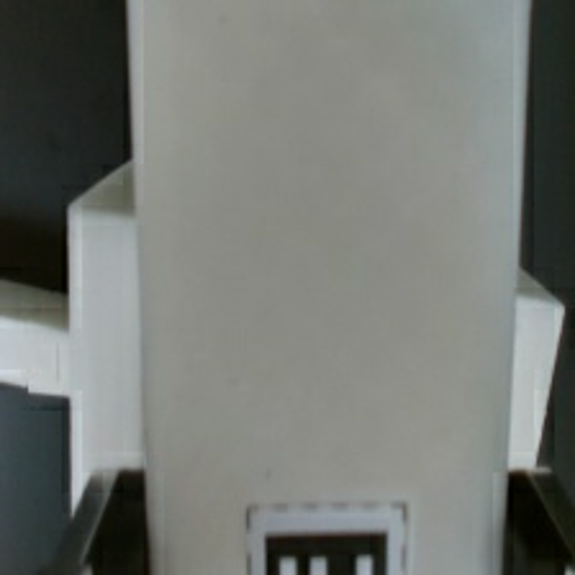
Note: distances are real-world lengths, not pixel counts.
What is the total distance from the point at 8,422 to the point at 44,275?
0.057 meters

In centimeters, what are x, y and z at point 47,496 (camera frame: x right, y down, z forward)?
(-14.9, 7.4, 24.8)

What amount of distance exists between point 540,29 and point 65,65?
0.255 m

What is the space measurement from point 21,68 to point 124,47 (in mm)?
55

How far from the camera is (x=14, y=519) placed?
25.0 centimetres

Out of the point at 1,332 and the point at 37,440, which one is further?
the point at 37,440

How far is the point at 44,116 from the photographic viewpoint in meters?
0.218

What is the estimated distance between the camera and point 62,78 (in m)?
0.215

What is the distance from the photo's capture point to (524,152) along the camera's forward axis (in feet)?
0.758

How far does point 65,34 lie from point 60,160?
0.037 m

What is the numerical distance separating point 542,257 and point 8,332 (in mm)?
295

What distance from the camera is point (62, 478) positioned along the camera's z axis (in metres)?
0.247

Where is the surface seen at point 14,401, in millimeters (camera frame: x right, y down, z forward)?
(-163, 39, 239)

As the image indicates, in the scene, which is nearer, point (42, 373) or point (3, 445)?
point (42, 373)

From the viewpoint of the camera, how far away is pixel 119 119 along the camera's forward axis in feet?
0.717

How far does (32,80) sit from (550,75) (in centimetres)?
28.1

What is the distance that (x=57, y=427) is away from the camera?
24.2 cm

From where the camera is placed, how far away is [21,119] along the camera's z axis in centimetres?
21.7

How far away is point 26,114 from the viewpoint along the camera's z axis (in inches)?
8.54

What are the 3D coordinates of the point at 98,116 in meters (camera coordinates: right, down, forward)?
(-0.103, -0.050, 0.218)
